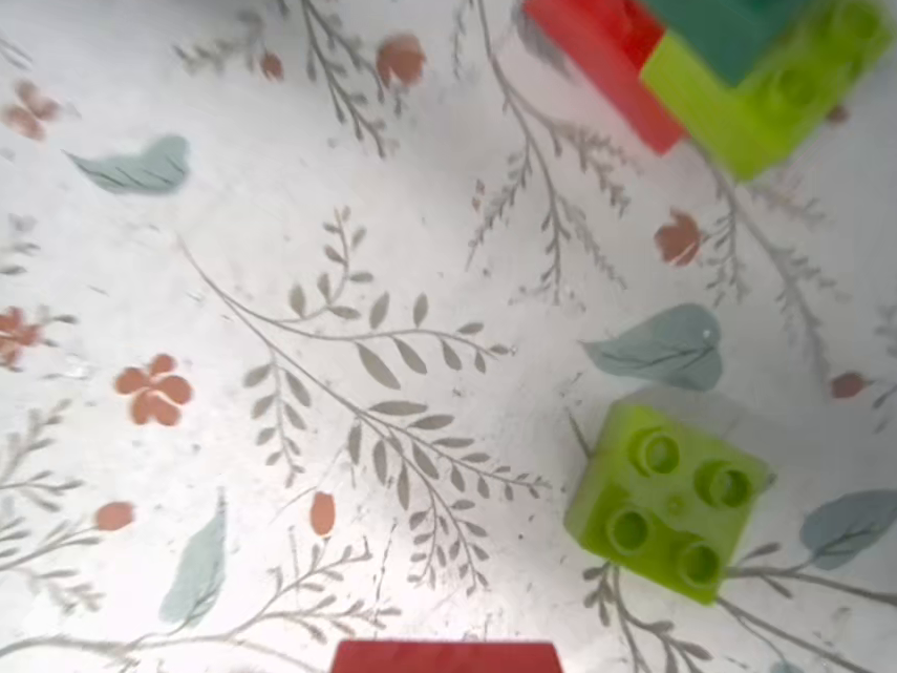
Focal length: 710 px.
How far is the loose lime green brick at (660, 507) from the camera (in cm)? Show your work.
True size ≈ 3.2 cm
Opposite edges: (630, 571), (698, 429)
Apparent size = √((698 − 630)² + (571 − 429)²) = 157 px
Distance from the camera = focal length × true size ÷ apparent size = 710 × 3.2 ÷ 157 = 14.5 cm
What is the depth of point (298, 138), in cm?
16.6
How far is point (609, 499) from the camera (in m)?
0.150
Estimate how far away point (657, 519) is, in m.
0.150
